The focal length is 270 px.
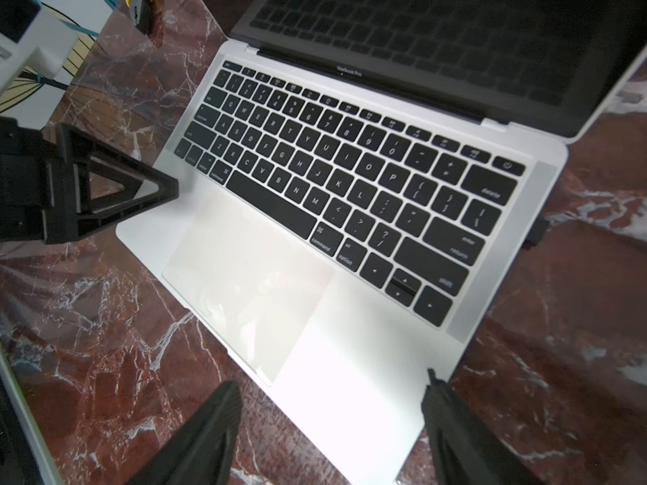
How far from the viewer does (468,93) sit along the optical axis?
166 millimetres

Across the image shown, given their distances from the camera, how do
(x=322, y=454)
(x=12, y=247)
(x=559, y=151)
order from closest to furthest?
(x=559, y=151) < (x=322, y=454) < (x=12, y=247)

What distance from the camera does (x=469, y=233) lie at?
0.156 metres

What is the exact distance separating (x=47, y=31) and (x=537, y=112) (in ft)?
0.998

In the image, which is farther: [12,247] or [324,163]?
[12,247]

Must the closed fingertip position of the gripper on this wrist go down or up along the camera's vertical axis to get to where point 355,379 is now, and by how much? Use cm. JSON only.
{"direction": "down", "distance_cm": 2.7}

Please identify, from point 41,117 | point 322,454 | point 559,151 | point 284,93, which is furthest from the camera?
point 41,117

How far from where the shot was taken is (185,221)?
0.800 ft

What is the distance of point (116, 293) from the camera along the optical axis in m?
0.271

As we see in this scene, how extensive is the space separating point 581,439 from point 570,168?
0.431ft

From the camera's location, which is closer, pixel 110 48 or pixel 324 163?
pixel 324 163

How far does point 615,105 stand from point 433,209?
114 millimetres

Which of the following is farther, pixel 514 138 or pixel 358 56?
pixel 358 56

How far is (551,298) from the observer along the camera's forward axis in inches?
5.65

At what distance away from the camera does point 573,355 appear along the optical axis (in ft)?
0.445

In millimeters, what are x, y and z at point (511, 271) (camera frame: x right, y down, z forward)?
(108, 15, 153)

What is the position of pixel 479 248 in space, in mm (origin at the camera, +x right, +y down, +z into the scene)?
(89, 3, 153)

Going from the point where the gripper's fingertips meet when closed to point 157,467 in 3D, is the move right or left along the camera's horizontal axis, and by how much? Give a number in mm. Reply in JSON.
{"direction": "left", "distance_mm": 40}

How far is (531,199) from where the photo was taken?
148mm

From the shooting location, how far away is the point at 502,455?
0.061m

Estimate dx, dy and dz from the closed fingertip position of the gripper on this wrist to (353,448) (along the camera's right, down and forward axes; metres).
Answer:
(0.014, 0.060, 0.060)

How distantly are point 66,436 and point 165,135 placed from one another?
28.1 centimetres

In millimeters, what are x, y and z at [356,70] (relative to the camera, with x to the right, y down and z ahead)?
(25, -122, 205)

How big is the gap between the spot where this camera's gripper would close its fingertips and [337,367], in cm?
7.7

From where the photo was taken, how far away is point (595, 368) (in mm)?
131

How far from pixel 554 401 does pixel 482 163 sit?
0.407 feet

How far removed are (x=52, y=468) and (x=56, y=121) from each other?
1.307 feet
